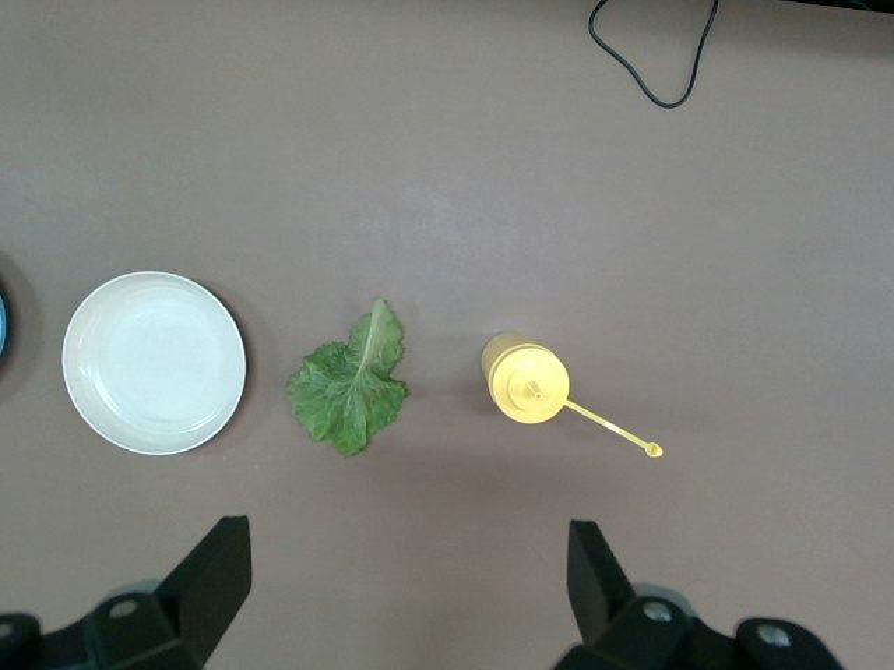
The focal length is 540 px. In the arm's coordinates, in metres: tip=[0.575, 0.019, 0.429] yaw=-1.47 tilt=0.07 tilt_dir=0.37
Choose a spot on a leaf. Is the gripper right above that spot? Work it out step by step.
Leaf: pixel (345, 397)
Going straight down, the gripper lands at: (444, 373)
Offset right in the image ~ -0.107 m
Offset up in the image ~ -0.022 m
Image right, in the arm's axes = (cos(yaw), sin(yaw)) = (cos(-1.47), sin(-1.47)) = (0.101, -0.995)
Image up, in the arm's axes = (-sin(yaw), cos(yaw)) = (0.995, 0.101)
Move = offset right * image right + offset up * image up = -0.107 * (0.101, -0.995) + (-0.022) * (0.995, 0.101) = (-0.033, 0.104) m
New position = tip + move = (0.575, 0.019) + (-0.033, 0.104) = (0.542, 0.123) m
Length of the move = sqrt((-0.033)**2 + 0.104**2) = 0.109 m
Lined up (within 0.02 m)? 0.109 >= 0.02, so no
